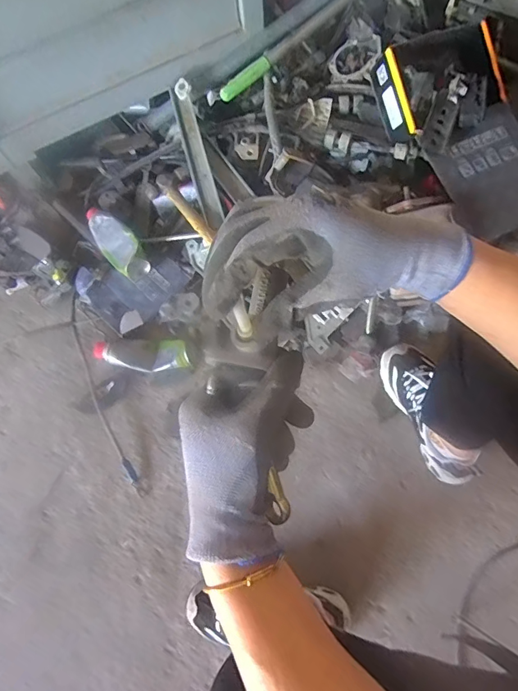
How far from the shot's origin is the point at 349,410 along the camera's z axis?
85.9 cm

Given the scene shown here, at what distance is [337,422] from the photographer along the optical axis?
2.787ft

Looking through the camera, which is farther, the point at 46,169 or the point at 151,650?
the point at 46,169

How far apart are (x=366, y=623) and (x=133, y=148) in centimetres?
108.3

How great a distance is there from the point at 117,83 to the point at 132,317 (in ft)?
1.64

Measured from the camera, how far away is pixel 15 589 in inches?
30.57

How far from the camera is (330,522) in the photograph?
797 mm

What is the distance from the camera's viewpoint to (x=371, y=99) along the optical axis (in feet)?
3.02

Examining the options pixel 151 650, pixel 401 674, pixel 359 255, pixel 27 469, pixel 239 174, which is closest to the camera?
pixel 359 255

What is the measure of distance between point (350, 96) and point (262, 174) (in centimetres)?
24.9

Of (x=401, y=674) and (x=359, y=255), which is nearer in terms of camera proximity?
(x=359, y=255)

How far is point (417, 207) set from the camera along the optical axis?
783 mm

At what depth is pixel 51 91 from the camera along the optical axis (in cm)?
86.5

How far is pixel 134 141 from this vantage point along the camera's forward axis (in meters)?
1.03

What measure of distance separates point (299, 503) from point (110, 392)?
432mm

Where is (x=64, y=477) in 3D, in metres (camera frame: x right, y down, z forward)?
(-0.377, 0.256, 0.845)

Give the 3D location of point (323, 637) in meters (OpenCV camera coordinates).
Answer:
(0.041, 0.184, 0.274)

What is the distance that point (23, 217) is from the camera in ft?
3.30

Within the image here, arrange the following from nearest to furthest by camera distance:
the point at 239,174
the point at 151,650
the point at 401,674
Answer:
the point at 401,674, the point at 151,650, the point at 239,174

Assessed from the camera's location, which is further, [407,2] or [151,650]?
[407,2]

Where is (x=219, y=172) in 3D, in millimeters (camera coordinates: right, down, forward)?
(-84, -366, 921)

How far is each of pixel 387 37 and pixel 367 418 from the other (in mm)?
801
